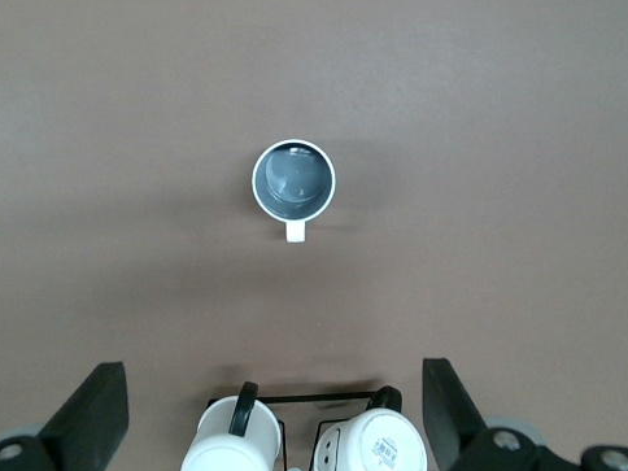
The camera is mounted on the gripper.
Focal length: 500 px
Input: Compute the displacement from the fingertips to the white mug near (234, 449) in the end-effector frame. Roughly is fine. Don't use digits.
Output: six centimetres left, twenty-two centimetres down, twenty-eight centimetres forward
